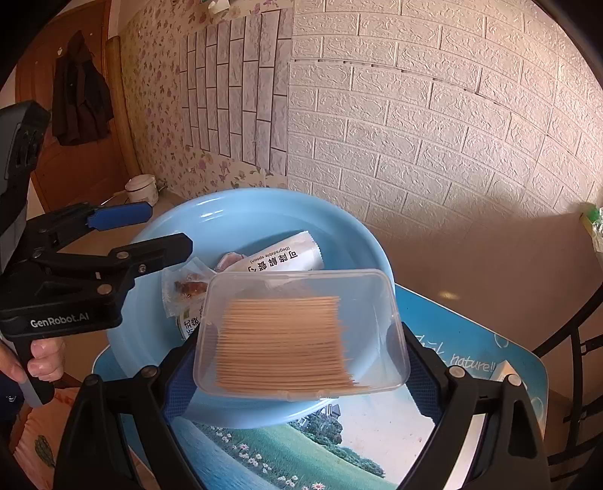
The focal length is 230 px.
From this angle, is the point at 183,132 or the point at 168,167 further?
the point at 168,167

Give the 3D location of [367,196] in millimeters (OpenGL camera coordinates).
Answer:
(189, 180, -633)

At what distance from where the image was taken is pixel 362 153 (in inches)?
22.03

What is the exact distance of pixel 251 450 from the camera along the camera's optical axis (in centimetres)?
14.8

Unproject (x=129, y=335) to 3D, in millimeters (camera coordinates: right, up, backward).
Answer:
(-132, -59, -133)

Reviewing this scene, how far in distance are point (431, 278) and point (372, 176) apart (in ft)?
1.204

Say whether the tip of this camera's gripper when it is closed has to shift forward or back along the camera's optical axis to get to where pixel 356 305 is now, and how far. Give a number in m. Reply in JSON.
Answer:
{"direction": "back", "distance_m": 0.018}

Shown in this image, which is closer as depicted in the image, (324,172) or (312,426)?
(312,426)

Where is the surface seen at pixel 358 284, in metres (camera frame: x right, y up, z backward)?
(0.028, -0.012, -0.112)

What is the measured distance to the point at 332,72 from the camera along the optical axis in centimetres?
45.0

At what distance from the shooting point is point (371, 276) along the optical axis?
0.110m

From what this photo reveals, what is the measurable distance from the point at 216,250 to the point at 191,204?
2.60 inches

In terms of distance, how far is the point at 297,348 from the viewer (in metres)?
0.104

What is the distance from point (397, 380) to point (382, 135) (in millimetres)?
575

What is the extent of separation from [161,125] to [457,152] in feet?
4.727

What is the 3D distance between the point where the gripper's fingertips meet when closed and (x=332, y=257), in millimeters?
133

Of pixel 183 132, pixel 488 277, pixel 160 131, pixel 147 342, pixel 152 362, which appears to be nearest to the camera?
pixel 152 362

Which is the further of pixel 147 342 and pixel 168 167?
pixel 168 167

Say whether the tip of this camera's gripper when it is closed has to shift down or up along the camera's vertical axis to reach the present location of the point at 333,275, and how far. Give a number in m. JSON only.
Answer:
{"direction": "up", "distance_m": 0.028}

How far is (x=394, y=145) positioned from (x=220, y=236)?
1.557 ft

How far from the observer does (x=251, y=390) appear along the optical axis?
8.9 centimetres

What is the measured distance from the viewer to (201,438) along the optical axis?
0.149 m

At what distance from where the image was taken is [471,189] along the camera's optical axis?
1.423ft

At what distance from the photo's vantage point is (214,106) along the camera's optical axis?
72.8 cm

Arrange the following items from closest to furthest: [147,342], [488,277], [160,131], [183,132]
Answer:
1. [147,342]
2. [488,277]
3. [183,132]
4. [160,131]

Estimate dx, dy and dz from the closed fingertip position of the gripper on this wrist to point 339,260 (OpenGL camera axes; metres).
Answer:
(0.039, 0.035, -0.114)

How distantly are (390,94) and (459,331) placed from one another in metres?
0.517
